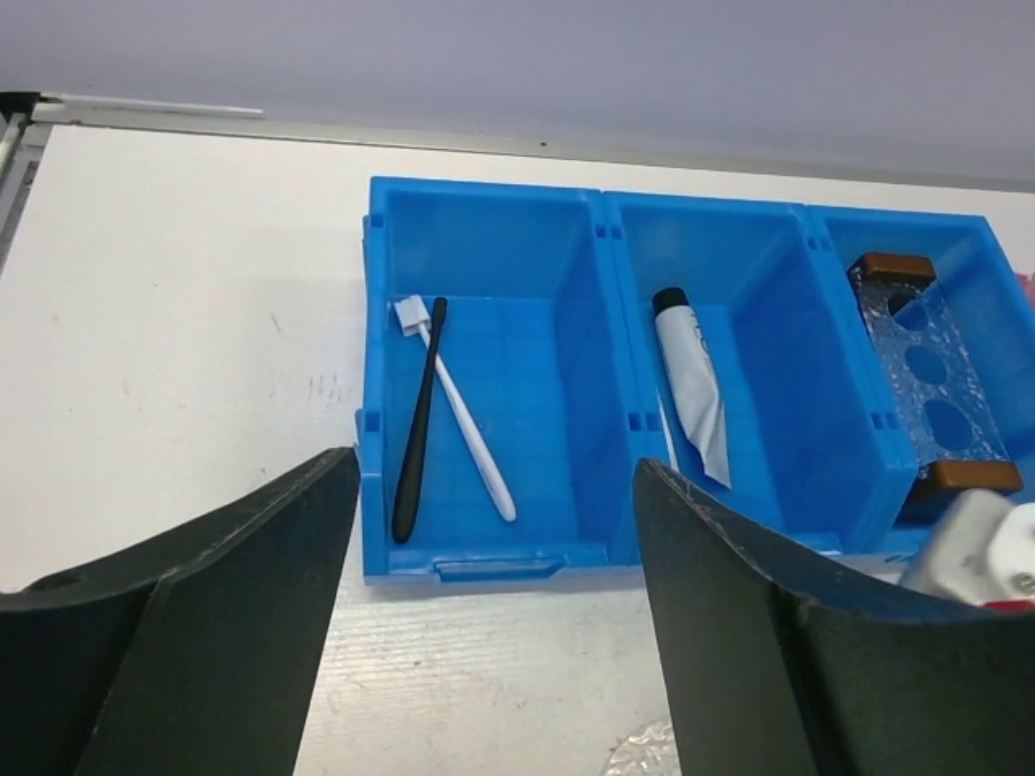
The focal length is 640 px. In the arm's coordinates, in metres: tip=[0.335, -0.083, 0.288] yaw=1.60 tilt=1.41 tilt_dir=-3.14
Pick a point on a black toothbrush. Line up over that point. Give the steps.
Black toothbrush: pixel (408, 493)
Where the gripper would land: (432, 644)
Error right in the image ≈ -0.022 m
Error up in the image ≈ 0.088 m
Image right, in the arm's axes = (cos(yaw), sin(yaw)) = (cos(1.60), sin(1.60)) = (-0.029, 1.000)
Image up, in the arm's axes = (-sin(yaw), cos(yaw)) = (-1.000, -0.029)
Move = error right · image right + error up · image up = -0.022 · (-0.029, 1.000) + 0.088 · (-1.000, -0.029) = (-0.087, -0.025) m
New position = tip + move = (0.335, -0.083) + (-0.087, -0.025) = (0.248, -0.108) m
Distance to move = √((-0.087)² + (-0.025)²) = 0.091 m
Lined up before the move (within 0.02 m)? 0.091 ≥ 0.02, so no
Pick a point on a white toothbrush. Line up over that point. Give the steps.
White toothbrush: pixel (411, 311)
Where the gripper would land: (432, 644)
Error right in the image ≈ -0.034 m
Error up in the image ≈ 0.223 m
Image right, in the arm's axes = (cos(yaw), sin(yaw)) = (cos(1.60), sin(1.60)) = (-0.029, 1.000)
Image up, in the arm's axes = (-sin(yaw), cos(yaw)) = (-1.000, -0.029)
Move = error right · image right + error up · image up = -0.034 · (-0.029, 1.000) + 0.223 · (-1.000, -0.029) = (-0.222, -0.040) m
New position = tip + move = (0.335, -0.083) + (-0.222, -0.040) = (0.113, -0.123) m
Distance to move = √((-0.222)² + (-0.040)²) = 0.226 m
Lined up before the move (within 0.02 m)? 0.226 ≥ 0.02, so no
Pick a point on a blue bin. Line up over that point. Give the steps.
Blue bin: pixel (515, 254)
Where the gripper would land: (432, 644)
Error right in the image ≈ 0.035 m
Error up in the image ≈ 0.253 m
Image right, in the arm's axes = (cos(yaw), sin(yaw)) = (cos(1.60), sin(1.60)) = (-0.029, 1.000)
Image up, in the arm's axes = (-sin(yaw), cos(yaw)) = (-1.000, -0.029)
Move = error right · image right + error up · image up = 0.035 · (-0.029, 1.000) + 0.253 · (-1.000, -0.029) = (-0.254, 0.028) m
New position = tip + move = (0.335, -0.083) + (-0.254, 0.028) = (0.081, -0.055) m
Distance to move = √((-0.254)² + 0.028²) = 0.256 m
Lined up before the move (within 0.02 m)? 0.256 ≥ 0.02, so no
